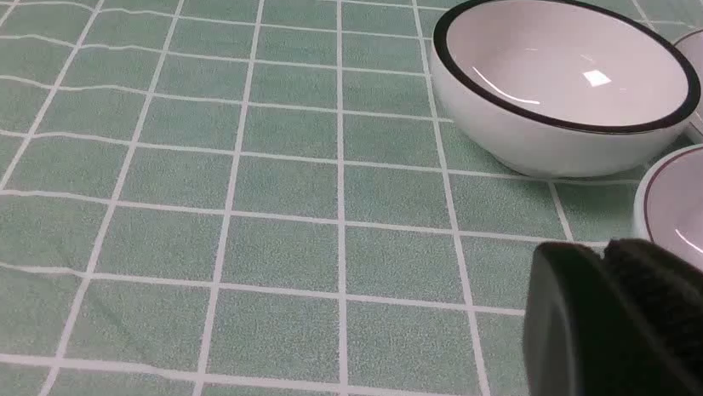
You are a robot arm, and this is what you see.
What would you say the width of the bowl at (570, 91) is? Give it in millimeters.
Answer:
About 108 mm.
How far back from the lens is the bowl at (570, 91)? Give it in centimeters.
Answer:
37.8 cm from the camera.
